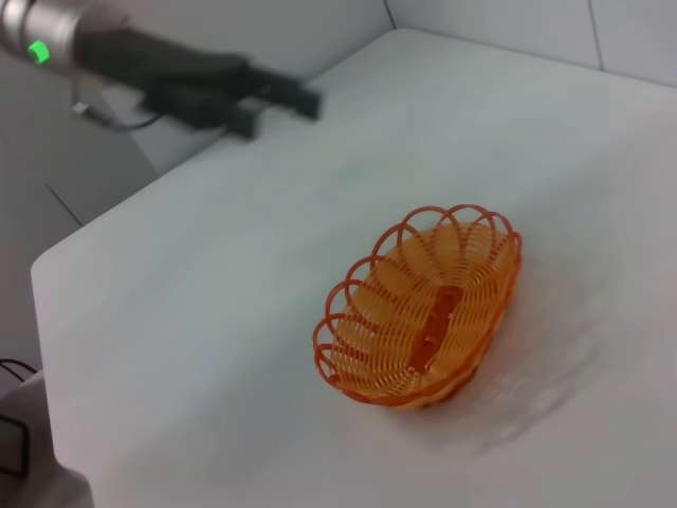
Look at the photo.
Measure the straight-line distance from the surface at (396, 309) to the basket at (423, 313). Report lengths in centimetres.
2.2 cm
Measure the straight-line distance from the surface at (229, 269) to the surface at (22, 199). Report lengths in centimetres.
72.5 cm
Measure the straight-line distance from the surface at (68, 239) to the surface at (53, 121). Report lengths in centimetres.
38.4 cm
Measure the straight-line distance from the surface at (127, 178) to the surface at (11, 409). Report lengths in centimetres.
45.3 cm
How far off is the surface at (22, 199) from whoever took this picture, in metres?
1.171 m
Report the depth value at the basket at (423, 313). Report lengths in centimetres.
46.2 cm
